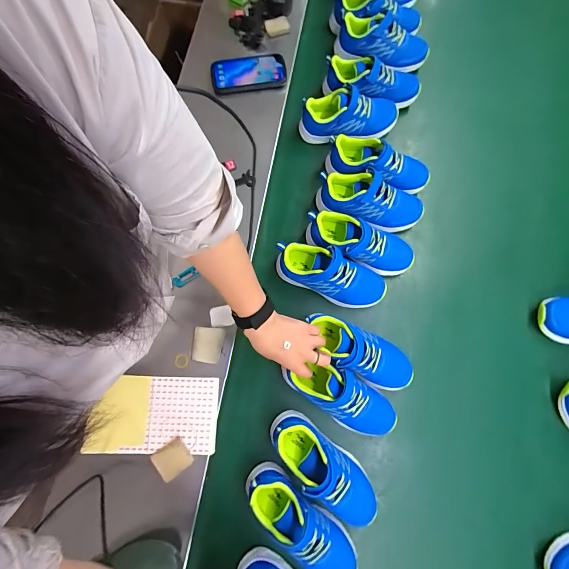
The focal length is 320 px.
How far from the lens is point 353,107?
0.626 metres

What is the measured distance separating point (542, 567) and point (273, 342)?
21.50 inches

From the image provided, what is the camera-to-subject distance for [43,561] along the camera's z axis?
0.950 ft

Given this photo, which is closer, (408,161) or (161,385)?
(161,385)

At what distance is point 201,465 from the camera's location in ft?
1.930

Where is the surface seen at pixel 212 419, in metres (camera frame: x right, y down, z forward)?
(-0.121, 0.225, 0.530)

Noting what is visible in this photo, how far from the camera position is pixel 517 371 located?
61.2 cm

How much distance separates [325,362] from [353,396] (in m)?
0.073

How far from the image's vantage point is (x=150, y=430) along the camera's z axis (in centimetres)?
52.3

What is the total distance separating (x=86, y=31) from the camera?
15.6 centimetres

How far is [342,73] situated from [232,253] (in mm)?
523

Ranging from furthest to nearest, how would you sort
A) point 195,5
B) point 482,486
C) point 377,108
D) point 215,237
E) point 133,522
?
point 195,5 → point 377,108 → point 482,486 → point 133,522 → point 215,237

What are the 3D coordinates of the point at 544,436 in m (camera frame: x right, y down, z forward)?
(0.465, 0.272, 0.567)

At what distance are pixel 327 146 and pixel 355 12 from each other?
0.306m

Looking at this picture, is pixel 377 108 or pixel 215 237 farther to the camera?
pixel 377 108

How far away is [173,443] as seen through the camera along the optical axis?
0.516 metres

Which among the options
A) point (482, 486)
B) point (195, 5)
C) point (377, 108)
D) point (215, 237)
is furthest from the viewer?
point (195, 5)

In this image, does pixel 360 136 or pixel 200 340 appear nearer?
pixel 200 340

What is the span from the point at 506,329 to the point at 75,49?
74.4cm

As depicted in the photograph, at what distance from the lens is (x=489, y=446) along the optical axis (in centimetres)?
60.2

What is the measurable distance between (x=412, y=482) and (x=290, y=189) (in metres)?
0.637

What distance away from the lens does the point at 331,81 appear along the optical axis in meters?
0.681

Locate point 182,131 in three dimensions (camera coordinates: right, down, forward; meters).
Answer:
(-0.080, -0.121, 0.251)
